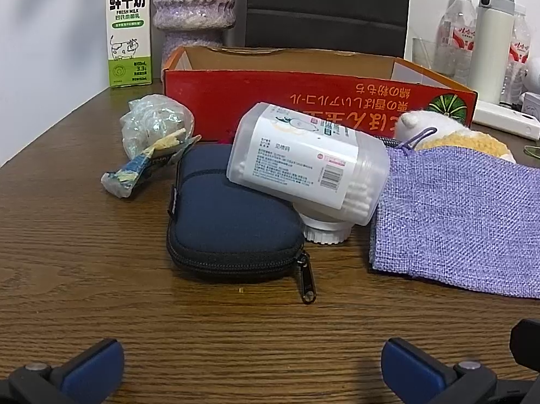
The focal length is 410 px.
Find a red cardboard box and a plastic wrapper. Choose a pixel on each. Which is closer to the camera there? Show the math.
Red cardboard box: pixel (355, 90), depth: about 36.2 cm
Plastic wrapper: pixel (153, 117), depth: about 31.1 cm
Compare the depths: 31.1 < 36.2
Closer to the camera: plastic wrapper
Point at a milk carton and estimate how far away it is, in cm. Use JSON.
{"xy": [128, 21], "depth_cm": 56.5}
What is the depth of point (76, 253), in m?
0.229
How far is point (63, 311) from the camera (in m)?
0.187
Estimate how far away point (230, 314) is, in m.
0.192
